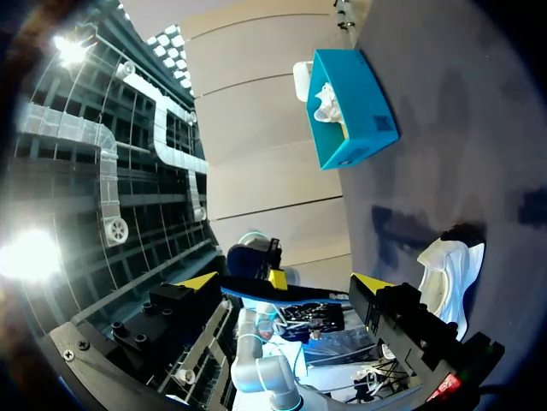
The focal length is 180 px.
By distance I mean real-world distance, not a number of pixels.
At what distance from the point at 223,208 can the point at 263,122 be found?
983mm

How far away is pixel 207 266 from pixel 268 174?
15.873 ft

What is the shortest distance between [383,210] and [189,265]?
571.9cm

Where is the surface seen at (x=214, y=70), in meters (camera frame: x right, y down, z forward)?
(-0.784, -1.551, 1.434)

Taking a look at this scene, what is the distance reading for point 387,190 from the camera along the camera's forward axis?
471 millimetres

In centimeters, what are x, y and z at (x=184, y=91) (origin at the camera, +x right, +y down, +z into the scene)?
(-336.7, -395.9, 429.2)

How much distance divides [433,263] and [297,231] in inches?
65.16

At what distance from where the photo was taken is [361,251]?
2.628ft

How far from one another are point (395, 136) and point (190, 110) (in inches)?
263.89

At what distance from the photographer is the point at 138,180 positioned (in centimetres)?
338.4

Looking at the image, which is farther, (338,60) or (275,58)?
(275,58)

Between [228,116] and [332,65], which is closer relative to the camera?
[332,65]

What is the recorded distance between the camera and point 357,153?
47.9 centimetres

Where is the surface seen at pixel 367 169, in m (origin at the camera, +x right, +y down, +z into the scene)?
(0.288, -0.142, 0.572)

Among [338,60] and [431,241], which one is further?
[338,60]

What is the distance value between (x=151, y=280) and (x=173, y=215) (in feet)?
7.118

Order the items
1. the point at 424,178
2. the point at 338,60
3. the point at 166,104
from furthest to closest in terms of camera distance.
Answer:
the point at 166,104
the point at 338,60
the point at 424,178

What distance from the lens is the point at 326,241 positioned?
1.912 metres

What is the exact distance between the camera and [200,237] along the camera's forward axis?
6.037m

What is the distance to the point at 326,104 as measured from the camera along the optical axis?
525 millimetres

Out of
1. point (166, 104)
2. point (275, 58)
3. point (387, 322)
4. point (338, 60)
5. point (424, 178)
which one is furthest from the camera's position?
point (166, 104)

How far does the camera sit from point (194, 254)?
17.950 ft

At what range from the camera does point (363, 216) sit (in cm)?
70.5
